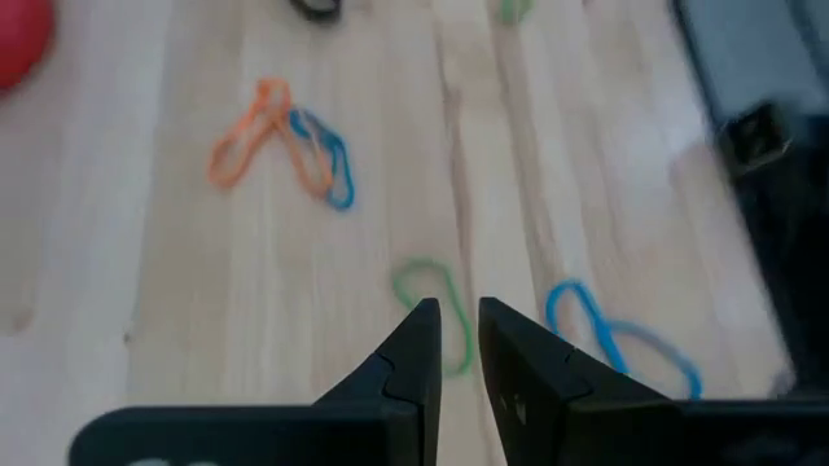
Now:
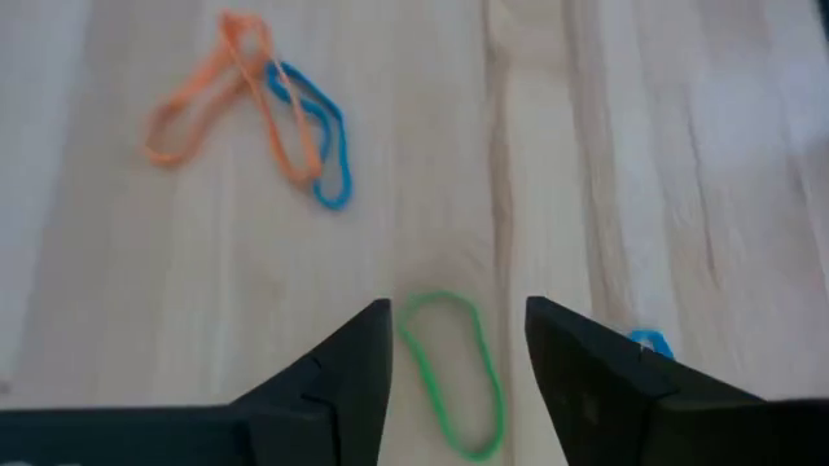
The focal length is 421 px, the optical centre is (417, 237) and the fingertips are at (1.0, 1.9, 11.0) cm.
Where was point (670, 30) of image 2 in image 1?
[576, 70]
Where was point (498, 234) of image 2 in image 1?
[460, 220]
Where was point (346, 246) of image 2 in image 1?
[353, 235]
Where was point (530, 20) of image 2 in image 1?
[473, 70]
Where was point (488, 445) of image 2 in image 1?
[463, 366]
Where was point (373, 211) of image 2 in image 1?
[371, 210]
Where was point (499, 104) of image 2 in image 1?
[455, 130]
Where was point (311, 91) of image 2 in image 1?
[322, 128]
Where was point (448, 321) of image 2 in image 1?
[429, 280]
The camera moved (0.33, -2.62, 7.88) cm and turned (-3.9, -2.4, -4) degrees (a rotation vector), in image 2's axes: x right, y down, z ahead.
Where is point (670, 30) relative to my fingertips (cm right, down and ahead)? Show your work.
Match in image 1: (576, 70)
Lens distortion: small
With the camera's turn undone = (576, 70) rotated by (3.9, 2.4, 4) degrees = (614, 45)
Disparity in x = 614 - 670 = -56 px
Pixels from centre = 614 - 417 = 197 px
Depth = (focal length × move right - pixels from centre × move ahead) / disparity = (421 × 0.33 - 197 × 7.88) / (-56) = (138.93 - 1552.36) / (-56) = -1413.43 / (-56) = 25.2 cm
Right of the camera ≈ 15.3 cm
Down from the camera ≈ -12.6 cm
Offset = (right, down, depth) - fingertips = (15.3, -12.6, 25.2) - (1.0, 1.9, 11.0) = (14.3, -14.5, 14.2) cm
Is that point where the fingertips would close? no
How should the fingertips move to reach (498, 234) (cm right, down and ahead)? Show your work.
Match in image 1: (460, 220)
Lens distortion: small
With the camera's turn undone = (460, 220) rotated by (3.9, 2.4, 4) degrees = (480, 195)
Disparity in y = 195 - 234 = -39 px
Pixels from centre = 195 - 237 = -42 px
Depth = (focal length × move down - pixels from centre × move ahead) / disparity = (421 × (-2.62) - (-42) × 7.88) / (-39) = (-1103.02 - (-330.96)) / (-39) = -772.06 / (-39) = 19.8 cm
Right of the camera = (x - centre x) × depth / focal length = (498 - 417) × 19.8 / 421 = 3.8 cm
Down from the camera = (y - centre y) × depth / focal length = (234 - 237) × 19.8 / 421 = -0.1 cm
Offset = (right, down, depth) - fingertips = (3.8, -0.1, 19.8) - (1.0, 1.9, 11.0) = (2.8, -2.0, 8.8) cm
Is that point where the fingertips would close? no
